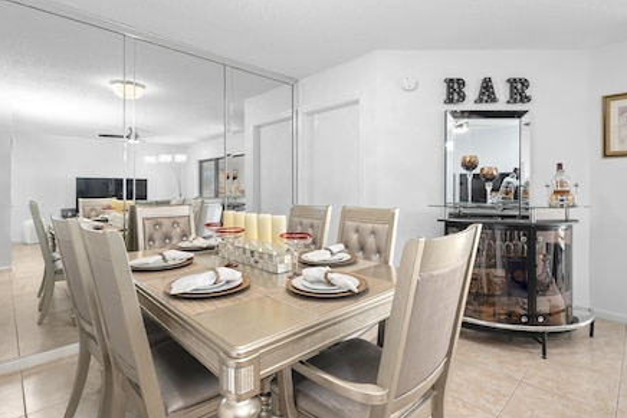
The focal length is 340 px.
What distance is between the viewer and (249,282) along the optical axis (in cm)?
144

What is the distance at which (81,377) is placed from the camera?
1.67 meters

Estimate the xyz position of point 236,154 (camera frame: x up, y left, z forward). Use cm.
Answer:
(60, 82, 365)

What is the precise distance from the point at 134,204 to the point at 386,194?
217cm

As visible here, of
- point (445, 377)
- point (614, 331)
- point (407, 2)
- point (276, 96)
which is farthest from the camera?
point (276, 96)

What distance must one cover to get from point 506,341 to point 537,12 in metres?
2.42

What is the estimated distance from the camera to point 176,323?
45.5 inches

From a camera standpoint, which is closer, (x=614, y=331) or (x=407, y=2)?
(x=407, y=2)

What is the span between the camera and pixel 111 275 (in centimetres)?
105

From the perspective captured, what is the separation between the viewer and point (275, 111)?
3.97 meters

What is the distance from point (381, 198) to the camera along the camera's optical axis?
3.17 metres

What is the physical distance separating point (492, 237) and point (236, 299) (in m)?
2.09

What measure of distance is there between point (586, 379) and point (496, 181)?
1.52 metres

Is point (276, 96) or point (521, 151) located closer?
point (521, 151)

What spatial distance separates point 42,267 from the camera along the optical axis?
103 inches

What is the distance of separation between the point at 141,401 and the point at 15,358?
171cm

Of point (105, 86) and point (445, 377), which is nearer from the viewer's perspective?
point (445, 377)

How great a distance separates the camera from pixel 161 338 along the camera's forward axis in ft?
5.36

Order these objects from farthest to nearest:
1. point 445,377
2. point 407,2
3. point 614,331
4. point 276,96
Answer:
point 276,96, point 614,331, point 407,2, point 445,377

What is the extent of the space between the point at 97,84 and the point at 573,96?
4.11 meters

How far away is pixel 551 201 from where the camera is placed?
2622 millimetres

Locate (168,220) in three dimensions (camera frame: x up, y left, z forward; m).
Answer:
(-0.07, 1.05, 2.52)

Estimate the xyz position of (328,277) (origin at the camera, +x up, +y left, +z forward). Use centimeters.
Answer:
(-26, -6, 135)
